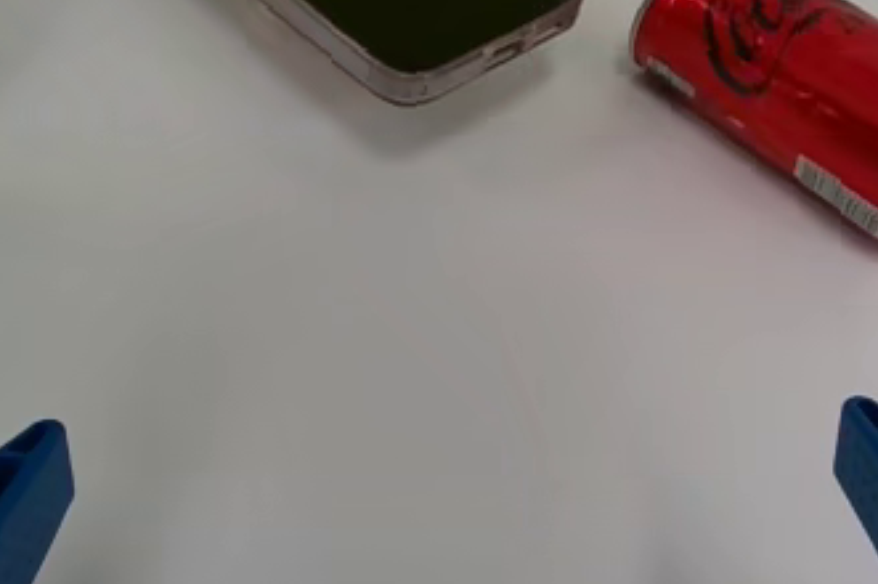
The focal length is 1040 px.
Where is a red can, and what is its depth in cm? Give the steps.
Location: (820, 86)
Endpoints: (762, 161), (868, 14)
Span in pixels = sqrt((868 - 762)^2 + (161 - 14)^2) = 181 px
Real span ≈ 5.2 cm
Depth = focal length * real span / span in pixels = 1040 * 5.2 / 181 = 29.9 cm
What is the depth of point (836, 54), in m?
0.295
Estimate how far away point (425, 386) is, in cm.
23.9
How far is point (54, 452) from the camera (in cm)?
14.0
